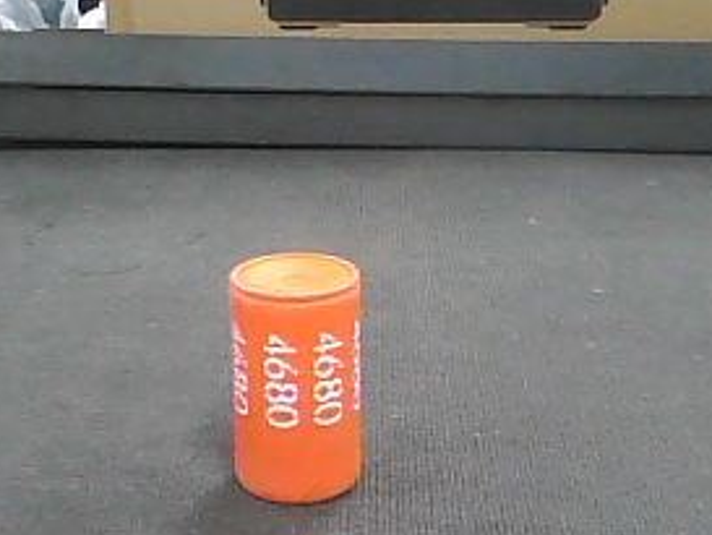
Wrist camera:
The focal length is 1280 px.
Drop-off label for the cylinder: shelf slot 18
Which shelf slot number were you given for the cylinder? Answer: The cylinder should go in shelf slot 18.
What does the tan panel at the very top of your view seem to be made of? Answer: It looks like it is made of cardboard.
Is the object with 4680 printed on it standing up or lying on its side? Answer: It is standing upright.
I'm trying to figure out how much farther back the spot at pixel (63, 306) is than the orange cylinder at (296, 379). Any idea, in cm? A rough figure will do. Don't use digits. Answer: Twenty centimetres.
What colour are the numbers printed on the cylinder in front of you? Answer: White
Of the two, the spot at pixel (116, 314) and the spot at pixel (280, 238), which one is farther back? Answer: The spot at pixel (280, 238).
